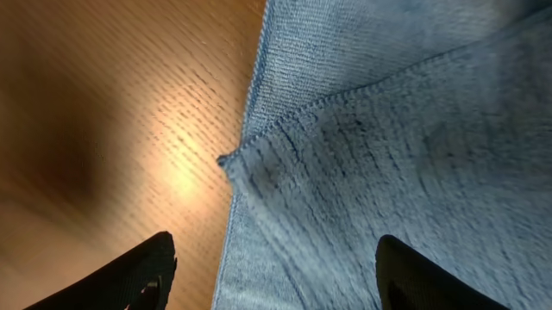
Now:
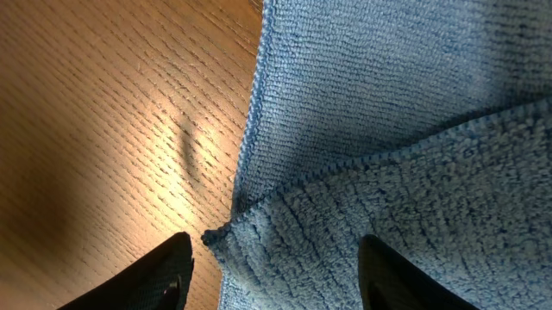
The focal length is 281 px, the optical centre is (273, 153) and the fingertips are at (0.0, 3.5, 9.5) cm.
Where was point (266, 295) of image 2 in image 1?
[267, 207]
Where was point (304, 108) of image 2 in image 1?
[299, 58]
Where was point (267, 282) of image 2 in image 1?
[268, 195]
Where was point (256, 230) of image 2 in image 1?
[260, 153]
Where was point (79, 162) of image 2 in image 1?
[112, 109]
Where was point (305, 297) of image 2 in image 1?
[298, 209]
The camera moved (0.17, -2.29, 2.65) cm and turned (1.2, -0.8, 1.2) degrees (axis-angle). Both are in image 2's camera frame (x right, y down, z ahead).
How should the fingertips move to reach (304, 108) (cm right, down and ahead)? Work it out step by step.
Match in image 1: (299, 58)
Lens distortion: small
With the camera's turn undone = (299, 58) rotated by (-1.2, 0.8, -1.2) degrees = (301, 64)
Shift in y = 64 − 108 = -44 px
Pixels from centre = 64 − 153 = -89 px
Depth = (focal length × move down − pixels from centre × move ahead) / shift = (281 × (-2.29) − (-89) × 2.65) / (-44) = (-643.49 − (-235.85)) / (-44) = -407.64 / (-44) = 9.3 cm
Right of the camera = (x − centre x) × depth / focal length = (304 − 273) × 9.3 / 281 = 1.0 cm
Down from the camera = (y − centre y) × depth / focal length = (108 − 153) × 9.3 / 281 = -1.5 cm
From the fingertips = (right, down, depth) − fingertips = (1.0, -1.5, 9.3) − (0.0, 3.5, 9.5) = (1.0, -5.0, -0.2) cm
If I closed now, would that point be between the fingertips? no
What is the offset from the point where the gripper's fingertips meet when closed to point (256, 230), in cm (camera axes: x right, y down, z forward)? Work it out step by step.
Match in image 1: (260, 153)
Lens distortion: small
With the camera's turn undone = (260, 153) rotated by (-1.2, 0.8, -1.2) degrees = (264, 159)
Shift in y = 159 − 230 = -71 px
Pixels from centre = 159 − 153 = 6 px
Depth = (focal length × move down − pixels from centre × move ahead) / shift = (281 × (-2.29) − 6 × 2.65) / (-71) = (-643.49 − 15.9) / (-71) = -659.39 / (-71) = 9.3 cm
Right of the camera = (x − centre x) × depth / focal length = (256 − 273) × 9.3 / 281 = -0.6 cm
Down from the camera = (y − centre y) × depth / focal length = (230 − 153) × 9.3 / 281 = 2.5 cm
From the fingertips = (right, down, depth) − fingertips = (-0.6, 2.5, 9.3) − (0.0, 3.5, 9.5) = (-0.6, -1.0, -0.2) cm
If I closed now, would that point be between the fingertips? yes
